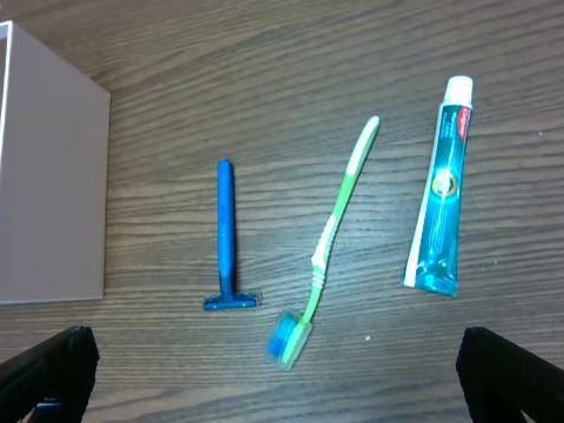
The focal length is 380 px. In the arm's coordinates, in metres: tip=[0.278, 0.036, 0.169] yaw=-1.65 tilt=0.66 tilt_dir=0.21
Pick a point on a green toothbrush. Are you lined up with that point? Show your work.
Green toothbrush: at (291, 330)
Spot straight below the gripper: (327, 310)
Error right in the picture ≈ -0.024 m
Error up in the picture ≈ -0.014 m
Picture right, in the arm's axes = (cos(yaw), sin(yaw)) = (cos(-1.65), sin(-1.65)) = (-0.079, -0.997)
Picture up, in the arm's axes = (-sin(yaw), cos(yaw)) = (0.997, -0.079)
Move = error right × picture right + error up × picture up = -0.024 × (-0.079, -0.997) + (-0.014) × (0.997, -0.079) = (-0.012, 0.025) m
New position = tip + move = (0.278, 0.036) + (-0.012, 0.025) = (0.266, 0.061) m
Length of the move = √((-0.012)² + 0.025²) = 0.028 m
Lined up (within 0.02 m)? 0.028 ≥ 0.02, so no
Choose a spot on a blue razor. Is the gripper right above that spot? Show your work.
Blue razor: at (232, 300)
Spot straight below the gripper: (327, 310)
Error right in the picture ≈ -0.067 m
Error up in the picture ≈ 0.006 m
Picture right, in the arm's axes = (cos(yaw), sin(yaw)) = (cos(-1.65), sin(-1.65)) = (-0.079, -0.997)
Picture up, in the arm's axes = (-sin(yaw), cos(yaw)) = (0.997, -0.079)
Move = error right × picture right + error up × picture up = -0.067 × (-0.079, -0.997) + 0.006 × (0.997, -0.079) = (0.011, 0.066) m
New position = tip + move = (0.278, 0.036) + (0.011, 0.066) = (0.289, 0.102) m
Length of the move = √(0.011² + 0.066²) = 0.067 m
Lined up (within 0.02 m)? 0.067 ≥ 0.02, so no
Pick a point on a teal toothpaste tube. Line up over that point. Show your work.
Teal toothpaste tube: at (430, 275)
Spot straight below the gripper: (327, 310)
Error right in the picture ≈ 0.067 m
Error up in the picture ≈ 0.023 m
Picture right, in the arm's axes = (cos(yaw), sin(yaw)) = (cos(-1.65), sin(-1.65)) = (-0.079, -0.997)
Picture up, in the arm's axes = (-sin(yaw), cos(yaw)) = (0.997, -0.079)
Move = error right × picture right + error up × picture up = 0.067 × (-0.079, -0.997) + 0.023 × (0.997, -0.079) = (0.018, -0.069) m
New position = tip + move = (0.278, 0.036) + (0.018, -0.069) = (0.296, -0.033) m
Length of the move = √(0.018² + (-0.069)²) = 0.071 m
Already lined up (within 0.02 m)? 0.071 ≥ 0.02, so no
